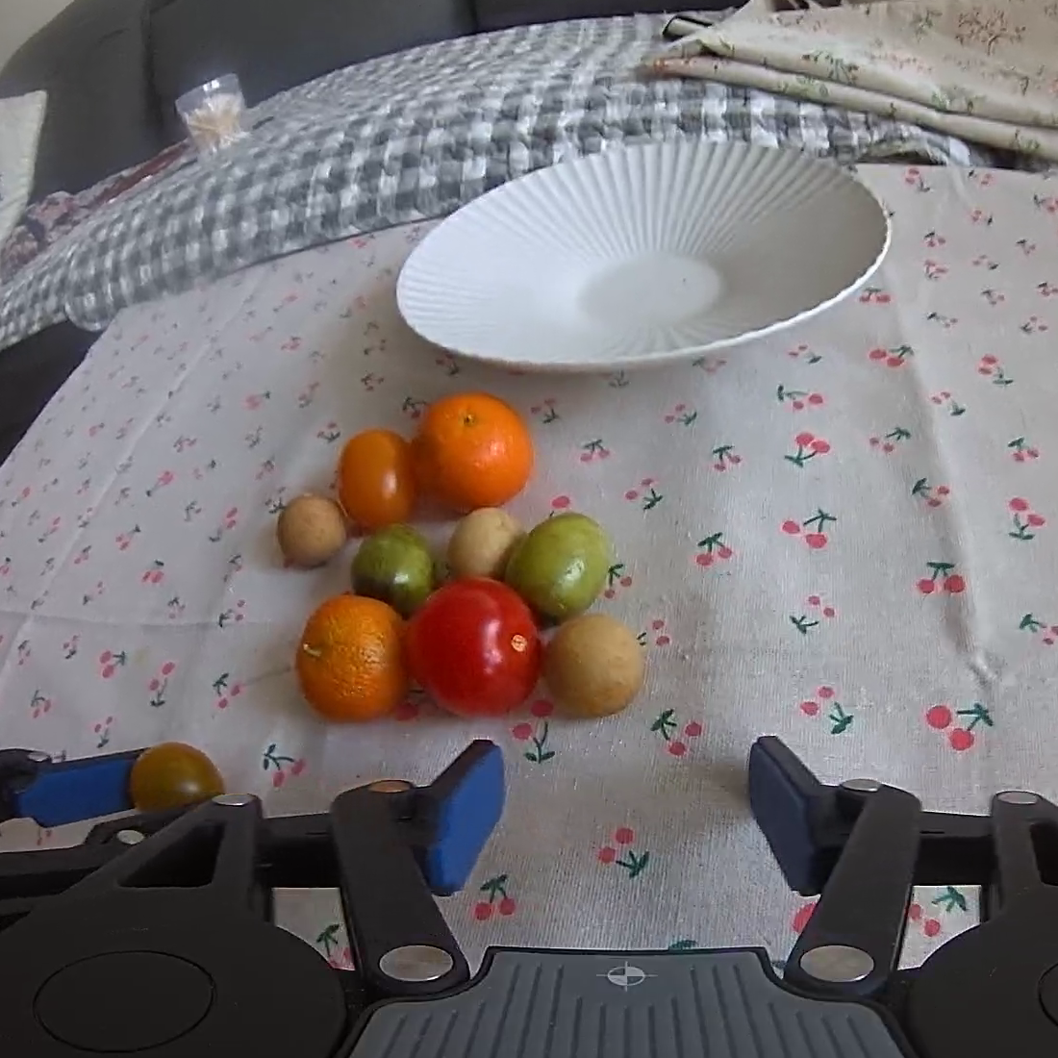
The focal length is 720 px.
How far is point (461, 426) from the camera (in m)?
0.229
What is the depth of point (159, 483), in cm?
31.0
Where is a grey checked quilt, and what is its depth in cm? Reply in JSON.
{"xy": [405, 135], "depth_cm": 41.5}
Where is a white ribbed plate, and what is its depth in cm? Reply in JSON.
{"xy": [656, 252], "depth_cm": 33.2}
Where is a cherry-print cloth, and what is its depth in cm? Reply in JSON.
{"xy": [1046, 517], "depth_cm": 20.5}
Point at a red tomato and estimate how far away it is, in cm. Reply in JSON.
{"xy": [474, 647], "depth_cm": 18.3}
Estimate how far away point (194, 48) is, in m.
0.729
